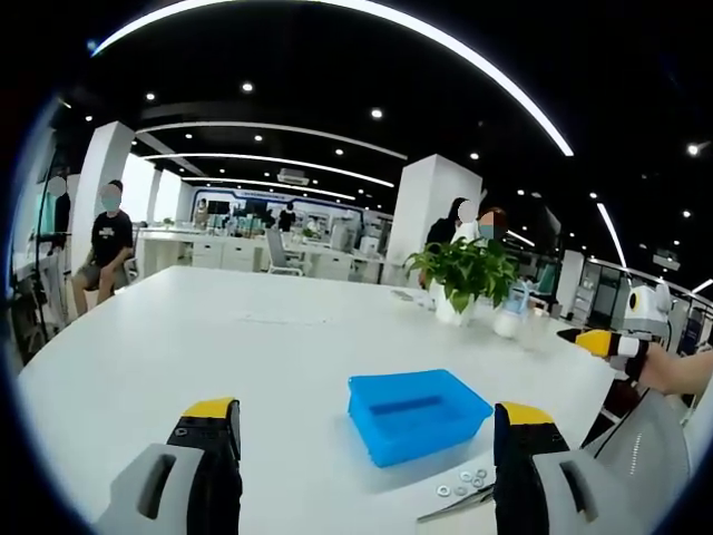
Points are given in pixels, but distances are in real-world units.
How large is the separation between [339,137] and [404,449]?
407.0 cm

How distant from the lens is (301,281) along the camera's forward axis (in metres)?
1.04

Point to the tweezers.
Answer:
(451, 509)

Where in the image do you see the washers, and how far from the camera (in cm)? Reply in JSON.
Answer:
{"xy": [465, 476], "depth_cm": 19.5}

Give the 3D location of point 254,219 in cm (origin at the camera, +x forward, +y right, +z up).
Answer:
(473.4, -263.0, 164.4)

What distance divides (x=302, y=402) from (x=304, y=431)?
2.24 inches

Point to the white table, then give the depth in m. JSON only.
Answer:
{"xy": [224, 347], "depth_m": 0.378}

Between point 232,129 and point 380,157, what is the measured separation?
287.9 centimetres

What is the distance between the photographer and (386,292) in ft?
3.72

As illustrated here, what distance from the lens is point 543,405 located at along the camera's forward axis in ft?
1.10

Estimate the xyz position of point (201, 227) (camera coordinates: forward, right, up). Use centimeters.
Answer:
(422.7, -386.0, 144.4)

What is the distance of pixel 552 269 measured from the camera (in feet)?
4.78

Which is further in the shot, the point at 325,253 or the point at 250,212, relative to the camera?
the point at 250,212

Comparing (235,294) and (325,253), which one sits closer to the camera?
(235,294)

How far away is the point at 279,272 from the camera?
1.98 metres

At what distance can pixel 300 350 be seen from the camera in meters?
0.45

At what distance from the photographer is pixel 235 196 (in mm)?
4865

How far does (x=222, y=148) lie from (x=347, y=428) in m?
5.51

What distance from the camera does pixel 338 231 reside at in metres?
3.54

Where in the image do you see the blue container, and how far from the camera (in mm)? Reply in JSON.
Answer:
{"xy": [418, 416], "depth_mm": 304}

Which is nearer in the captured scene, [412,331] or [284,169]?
[412,331]
